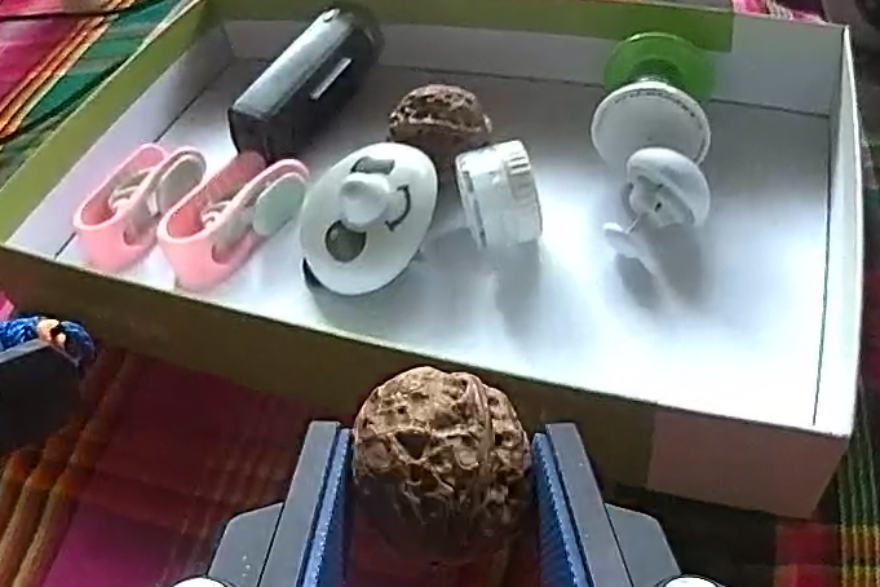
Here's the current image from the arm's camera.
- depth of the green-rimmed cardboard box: 180mm
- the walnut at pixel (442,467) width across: 25mm
